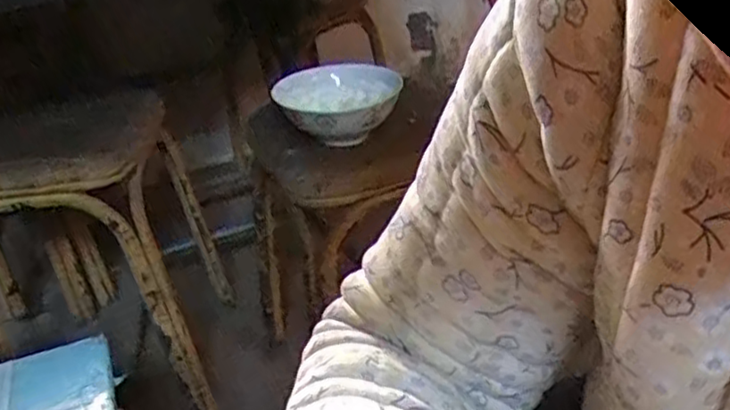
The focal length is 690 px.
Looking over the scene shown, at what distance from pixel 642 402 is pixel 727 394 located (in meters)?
0.029

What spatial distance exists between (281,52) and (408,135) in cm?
58.7

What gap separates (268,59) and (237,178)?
54.4 cm

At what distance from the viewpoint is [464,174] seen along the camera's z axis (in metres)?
0.305

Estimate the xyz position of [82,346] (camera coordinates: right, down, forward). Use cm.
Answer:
(-25.8, 12.9, 62.8)

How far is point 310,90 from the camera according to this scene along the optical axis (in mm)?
850

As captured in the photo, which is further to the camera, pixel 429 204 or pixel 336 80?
pixel 336 80

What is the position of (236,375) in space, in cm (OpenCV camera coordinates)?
(-20.9, 27.7, 111.4)

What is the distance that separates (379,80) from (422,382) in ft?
1.889

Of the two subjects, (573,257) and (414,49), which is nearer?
(573,257)

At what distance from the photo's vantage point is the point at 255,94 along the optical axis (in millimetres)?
1609

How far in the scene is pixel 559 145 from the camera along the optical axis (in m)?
0.253

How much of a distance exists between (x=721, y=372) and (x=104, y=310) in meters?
1.526

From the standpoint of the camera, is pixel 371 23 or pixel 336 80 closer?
pixel 336 80

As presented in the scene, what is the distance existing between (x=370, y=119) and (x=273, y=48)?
1.965ft

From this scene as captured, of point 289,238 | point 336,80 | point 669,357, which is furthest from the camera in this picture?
point 289,238

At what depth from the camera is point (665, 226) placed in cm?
22.0

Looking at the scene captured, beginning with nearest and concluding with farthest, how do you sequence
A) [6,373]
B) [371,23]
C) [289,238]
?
1. [6,373]
2. [289,238]
3. [371,23]

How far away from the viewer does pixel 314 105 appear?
0.851 meters

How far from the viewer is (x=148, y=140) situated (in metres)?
1.013

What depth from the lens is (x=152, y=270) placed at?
96.7cm

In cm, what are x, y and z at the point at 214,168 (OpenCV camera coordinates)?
(-36.6, -8.8, 167.4)

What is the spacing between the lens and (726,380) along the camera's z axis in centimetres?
23.7
